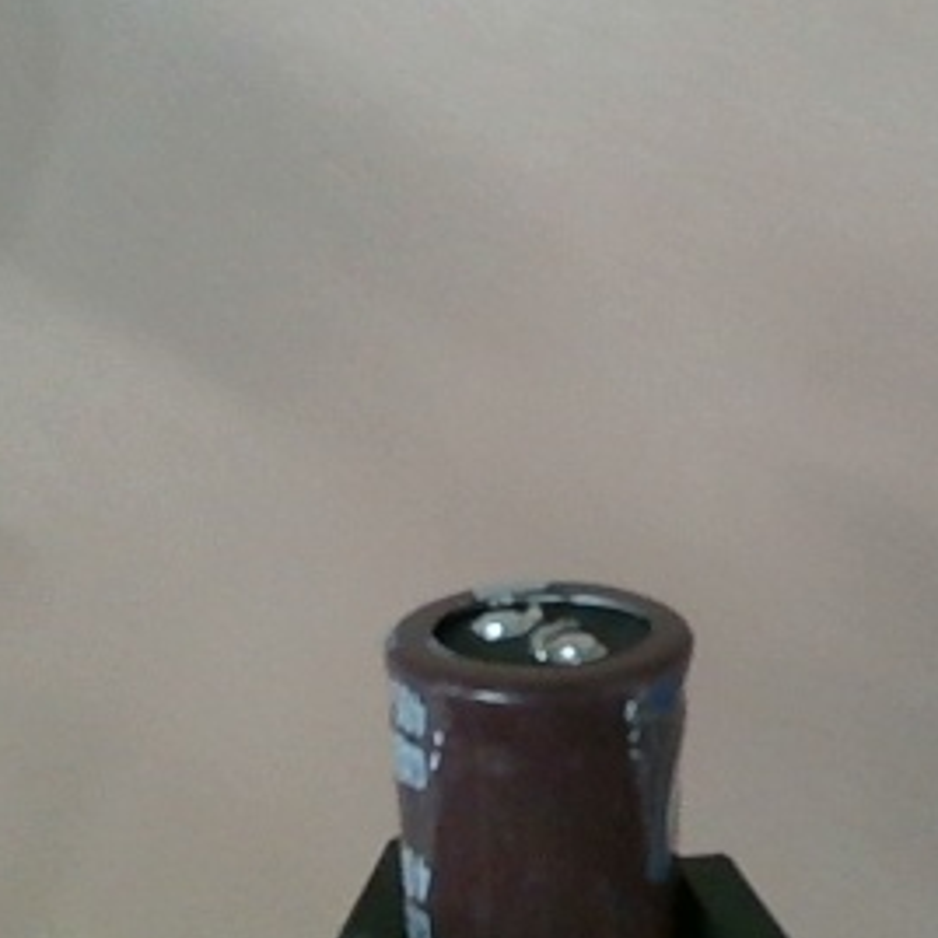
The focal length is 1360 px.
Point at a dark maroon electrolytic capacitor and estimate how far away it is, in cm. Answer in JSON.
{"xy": [537, 694], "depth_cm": 12.1}
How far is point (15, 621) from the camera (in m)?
0.33
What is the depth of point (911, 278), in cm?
28.2
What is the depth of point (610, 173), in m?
0.28
